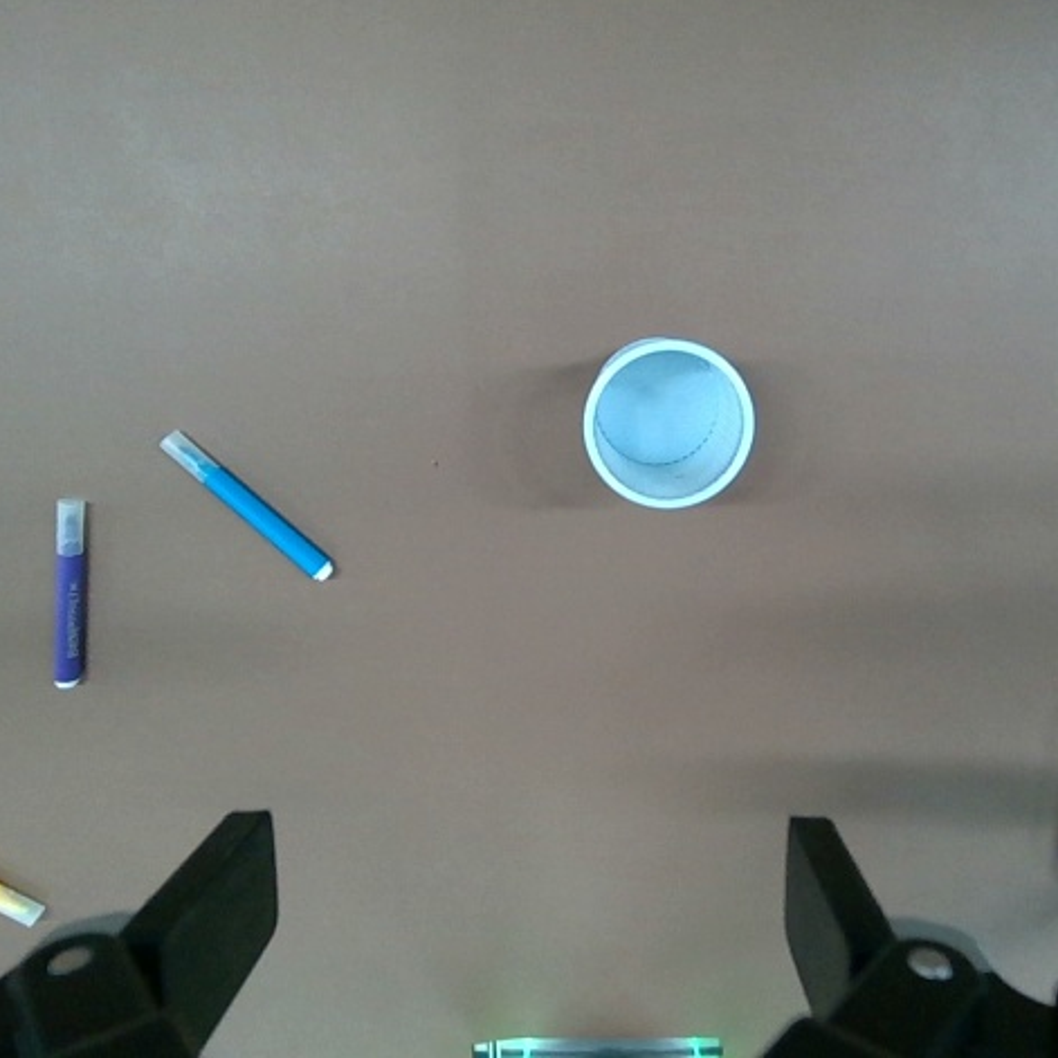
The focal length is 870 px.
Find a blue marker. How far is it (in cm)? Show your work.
Location: (180, 450)
Endpoints: (166, 436), (328, 575)
Size in pixels = √((328 − 166)² + (575 − 436)²) = 213 px
True size ≈ 13.5 cm
Depth = focal length × true size / size in pixels = 870 × 13.5 / 213 = 55.1 cm
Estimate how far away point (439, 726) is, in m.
0.610
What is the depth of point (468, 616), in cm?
59.0
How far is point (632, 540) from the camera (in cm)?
57.7
